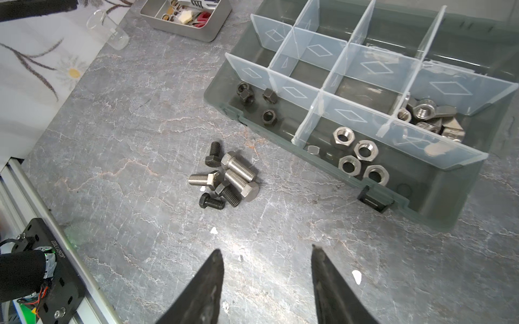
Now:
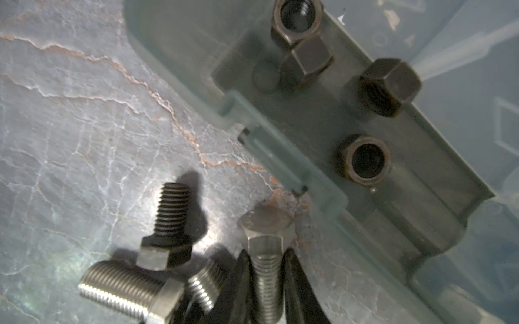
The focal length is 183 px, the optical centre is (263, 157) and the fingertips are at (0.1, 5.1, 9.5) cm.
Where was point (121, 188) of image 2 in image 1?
[199, 152]
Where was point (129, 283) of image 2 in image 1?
[201, 177]
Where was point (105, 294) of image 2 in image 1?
[195, 180]
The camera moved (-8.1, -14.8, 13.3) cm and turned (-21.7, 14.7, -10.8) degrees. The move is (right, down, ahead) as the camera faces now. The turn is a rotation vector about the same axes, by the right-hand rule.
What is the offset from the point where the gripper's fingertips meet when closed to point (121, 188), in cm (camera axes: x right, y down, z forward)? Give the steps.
Match in image 1: (199, 152)
Lens distortion: small
Without the rotation = (199, 152) rotated by (21.7, -14.7, 10.8) degrees = (138, 51)
Shift in y = 51 − 188 = -137 px
Pixels from centre = 51 − 157 = -106 px
Depth = (focal length × move down − pixels from centre × move ahead) / shift = (183 × (-14.8) − (-106) × 13.3) / (-137) = (-2708.4 − (-1409.8)) / (-137) = -1298.6 / (-137) = 9.5 cm
Right of the camera = (x − centre x) × depth / focal length = (121 − 263) × 9.5 / 183 = -7.4 cm
Down from the camera = (y − centre y) × depth / focal length = (188 − 157) × 9.5 / 183 = 1.6 cm
From the fingertips = (right, down, depth) − fingertips = (-7.4, 1.6, 9.5) − (0.1, 5.1, 9.5) = (-7.5, -3.5, 0.0) cm
Would the fingertips close on that exact spot? no
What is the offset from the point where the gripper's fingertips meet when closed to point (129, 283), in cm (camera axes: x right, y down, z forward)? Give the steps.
Match in image 1: (201, 177)
Lens distortion: small
Without the rotation = (201, 177) rotated by (21.7, -14.7, 10.8) degrees = (141, 84)
Shift in y = 84 − 283 = -199 px
Pixels from centre = 84 − 157 = -73 px
Depth = (focal length × move down − pixels from centre × move ahead) / shift = (183 × (-14.8) − (-73) × 13.3) / (-199) = (-2708.4 − (-970.9)) / (-199) = -1737.5 / (-199) = 8.7 cm
Right of the camera ≈ -6.4 cm
Down from the camera ≈ 5.6 cm
From the fingertips = (right, down, depth) − fingertips = (-6.4, 5.6, 8.7) − (0.1, 5.1, 9.5) = (-6.5, 0.5, -0.8) cm
Would the fingertips close on that exact spot? no
